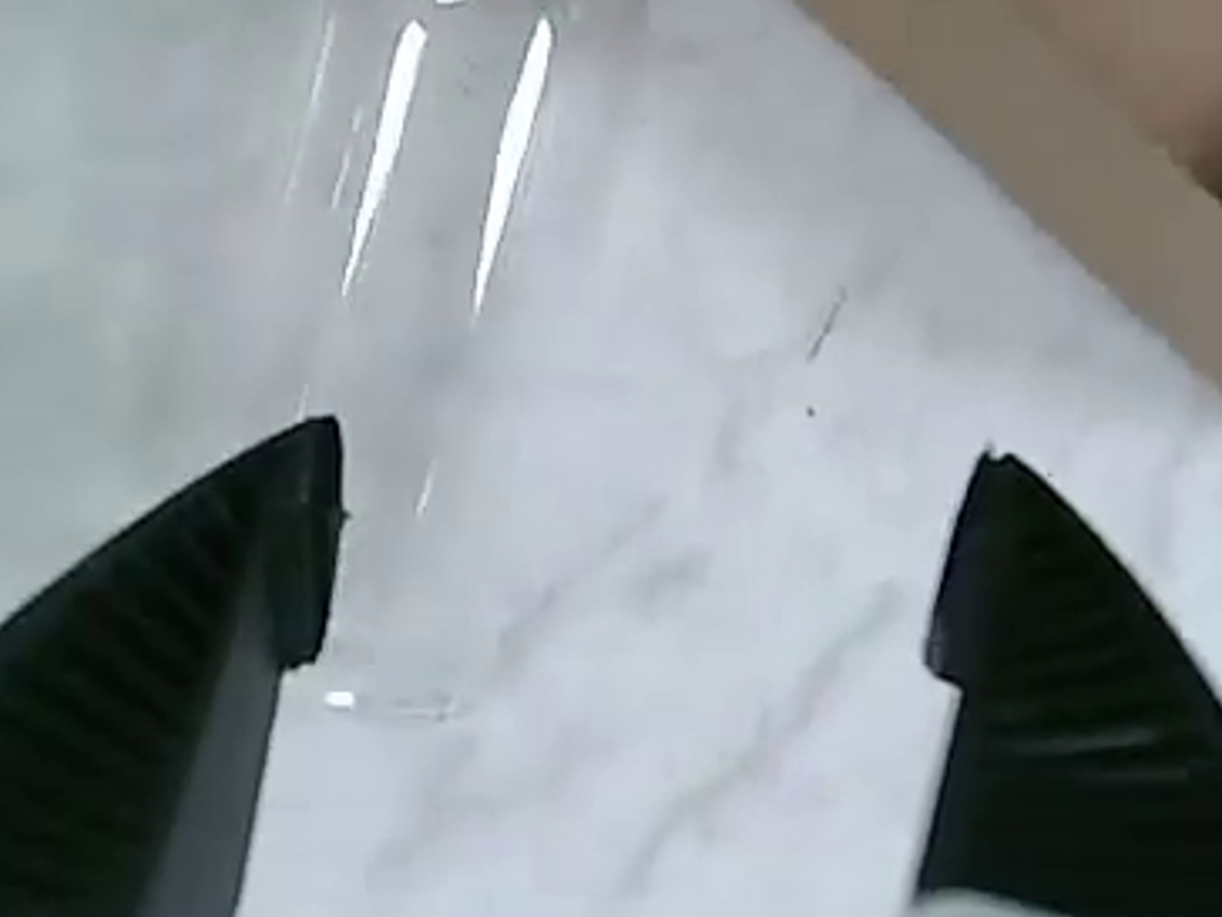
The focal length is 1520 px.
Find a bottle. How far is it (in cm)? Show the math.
Pixel: (471, 65)
Endpoints: (281, 190), (597, 257)
Apparent size = √((597 − 281)² + (257 − 190)²) = 323 px
Actual size ≈ 4.8 cm
Distance = focal length × actual size ÷ apparent size = 1520 × 4.8 ÷ 323 = 22.6 cm
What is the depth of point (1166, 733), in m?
0.097
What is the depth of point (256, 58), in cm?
22.6
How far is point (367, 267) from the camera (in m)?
0.225
